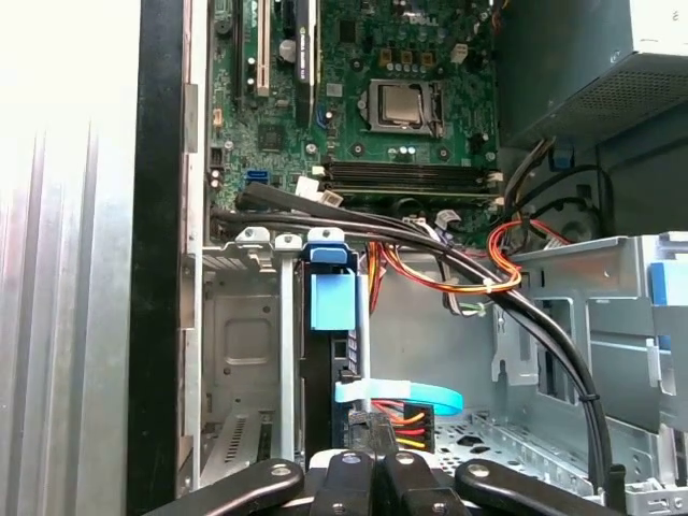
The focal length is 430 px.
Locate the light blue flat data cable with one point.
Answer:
(414, 397)

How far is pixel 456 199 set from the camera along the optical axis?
0.34 meters

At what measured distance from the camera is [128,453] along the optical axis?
164 mm

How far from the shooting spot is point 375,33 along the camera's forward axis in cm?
36.6

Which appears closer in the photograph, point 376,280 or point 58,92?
point 376,280

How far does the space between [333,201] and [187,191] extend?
122 millimetres

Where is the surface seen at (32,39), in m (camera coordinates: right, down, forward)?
(-0.254, -0.183, 0.343)

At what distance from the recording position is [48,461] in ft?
1.03

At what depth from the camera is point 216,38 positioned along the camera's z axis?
0.34 metres

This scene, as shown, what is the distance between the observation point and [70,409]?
321 millimetres

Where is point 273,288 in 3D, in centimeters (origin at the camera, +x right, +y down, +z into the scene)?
(-5.8, 2.0, 34.7)

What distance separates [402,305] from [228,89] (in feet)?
0.75

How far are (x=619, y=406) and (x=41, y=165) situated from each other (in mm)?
440

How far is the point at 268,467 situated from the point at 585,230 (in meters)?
0.38

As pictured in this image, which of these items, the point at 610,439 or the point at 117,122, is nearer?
the point at 610,439

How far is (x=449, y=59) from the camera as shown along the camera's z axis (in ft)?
1.22

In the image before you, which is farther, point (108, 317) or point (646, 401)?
point (108, 317)

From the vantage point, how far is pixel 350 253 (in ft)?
0.67
